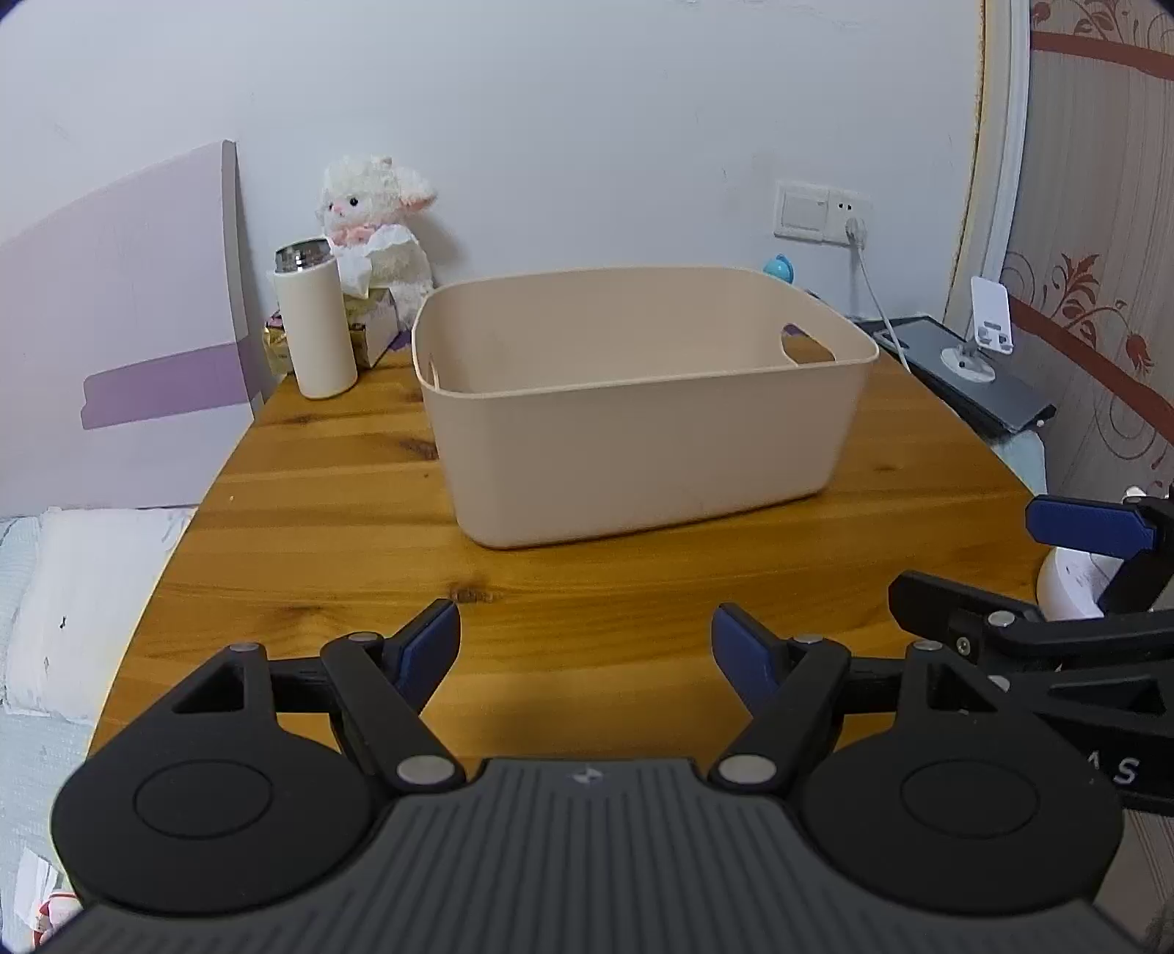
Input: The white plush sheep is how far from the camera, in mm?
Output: 555 mm
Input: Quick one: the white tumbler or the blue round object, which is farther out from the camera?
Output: The blue round object
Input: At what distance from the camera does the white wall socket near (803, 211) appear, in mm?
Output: 720 mm
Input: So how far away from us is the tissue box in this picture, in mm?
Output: 549 mm
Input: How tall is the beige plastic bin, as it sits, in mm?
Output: 119 mm
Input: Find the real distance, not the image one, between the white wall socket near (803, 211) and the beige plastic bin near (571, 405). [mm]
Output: 673 mm
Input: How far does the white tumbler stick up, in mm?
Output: 147 mm
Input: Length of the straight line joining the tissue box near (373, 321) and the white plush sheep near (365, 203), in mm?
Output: 160 mm
